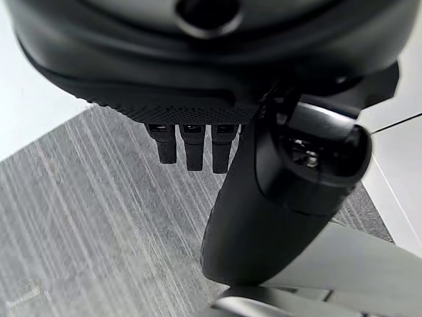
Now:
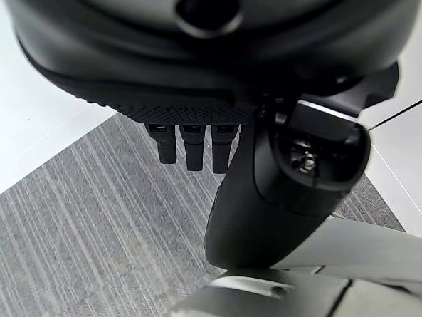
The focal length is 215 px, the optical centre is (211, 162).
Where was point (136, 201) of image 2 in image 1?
[130, 186]
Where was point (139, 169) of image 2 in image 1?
[134, 154]
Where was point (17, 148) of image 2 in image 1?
[9, 123]
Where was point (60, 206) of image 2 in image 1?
[52, 184]
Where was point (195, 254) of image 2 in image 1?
[185, 242]
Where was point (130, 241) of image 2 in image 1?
[121, 225]
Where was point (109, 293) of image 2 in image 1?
[99, 273]
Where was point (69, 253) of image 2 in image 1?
[59, 232]
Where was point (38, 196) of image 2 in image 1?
[30, 172]
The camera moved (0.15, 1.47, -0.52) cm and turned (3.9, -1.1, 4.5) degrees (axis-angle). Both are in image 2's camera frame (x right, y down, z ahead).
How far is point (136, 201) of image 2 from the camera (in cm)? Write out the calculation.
Same point in image 1: (130, 186)
Lens distortion: small
Corrected for the turn = (130, 186) rotated by (-3.9, 1.1, -4.5) degrees = (137, 207)
Disparity in y = 207 - 201 = 6 px, too small to triangulate
Depth ~ 58.4 cm
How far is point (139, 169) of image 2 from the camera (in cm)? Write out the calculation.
Same point in image 1: (134, 154)
Lens distortion: small
Corrected for the turn = (134, 154) rotated by (-3.9, 1.1, -4.5) degrees = (139, 175)
Disparity in y = 175 - 169 = 6 px, too small to triangulate
Depth ~ 58.8 cm
